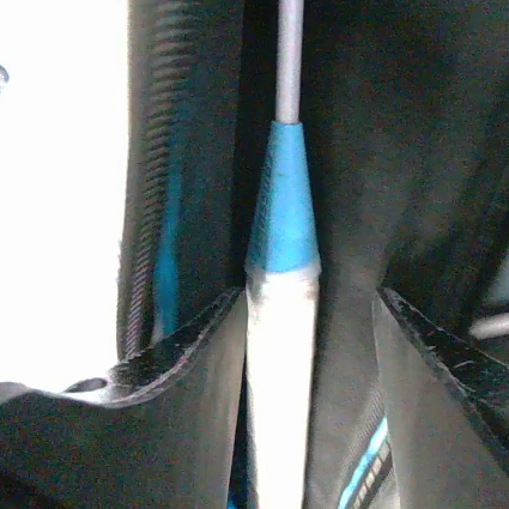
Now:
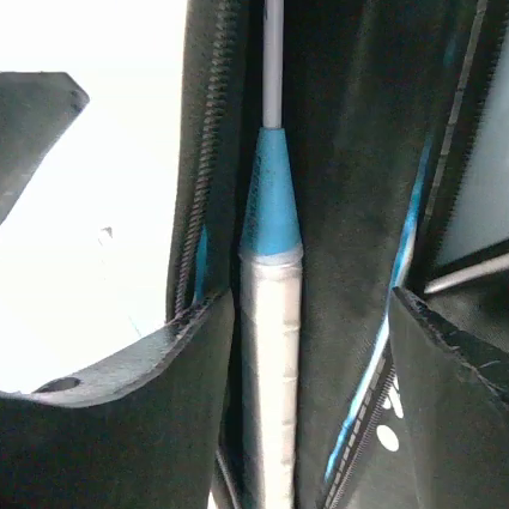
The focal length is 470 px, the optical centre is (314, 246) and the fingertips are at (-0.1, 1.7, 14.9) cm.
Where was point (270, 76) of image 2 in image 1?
[286, 66]
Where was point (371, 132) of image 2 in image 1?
[416, 137]
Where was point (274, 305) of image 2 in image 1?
[282, 331]
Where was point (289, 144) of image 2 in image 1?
[307, 142]
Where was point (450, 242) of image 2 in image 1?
[508, 276]
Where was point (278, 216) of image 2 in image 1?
[291, 226]
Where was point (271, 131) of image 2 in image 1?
[285, 125]
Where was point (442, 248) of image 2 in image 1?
[496, 282]
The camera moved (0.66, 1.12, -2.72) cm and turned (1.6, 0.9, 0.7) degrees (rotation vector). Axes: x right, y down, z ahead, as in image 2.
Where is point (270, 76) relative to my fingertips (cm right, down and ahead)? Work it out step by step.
In image 1: (286, 66)
Lens distortion: small
With the camera's turn undone = (286, 66) rotated by (-1.6, -0.9, -0.7) degrees = (277, 81)
Shift in x = 277 − 270 = 7 px, too small to triangulate
Depth ≈ 13.4 cm
Right of the camera = (x − centre x) × depth ÷ focal length = (270 − 314) × 13.4 ÷ 470 = -1.3 cm
Down from the camera = (y − centre y) × depth ÷ focal length = (76 − 246) × 13.4 ÷ 470 = -4.8 cm
Offset = (right, down, depth) − fingertips = (-1.3, -4.8, 13.4) − (-0.1, 1.7, 14.9) = (-1.2, -6.5, -1.5) cm
Between the fingers? no
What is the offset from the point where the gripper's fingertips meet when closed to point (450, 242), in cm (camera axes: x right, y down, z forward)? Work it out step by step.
In image 1: (508, 276)
Lens distortion: small
With the camera's turn undone = (508, 276) rotated by (-1.6, -0.9, -0.7) degrees = (500, 287)
Shift in x = 500 − 450 = 50 px
Pixels from centre = 500 − 314 = 186 px
Depth = (focal length × move right − pixels from centre × move ahead) ÷ shift = (470 × 0.66 − 186 × (-2.72)) ÷ 50 = (310.2 − (-505.92)) ÷ 50 = 816.12 ÷ 50 = 16.3 cm
Right of the camera = (x − centre x) × depth ÷ focal length = (450 − 314) × 16.3 ÷ 470 = 4.7 cm
Down from the camera = (y − centre y) × depth ÷ focal length = (242 − 246) × 16.3 ÷ 470 = -0.1 cm
Offset = (right, down, depth) − fingertips = (4.7, -0.1, 16.3) − (-0.1, 1.7, 14.9) = (4.8, -1.8, 1.4) cm
Between the fingers? no
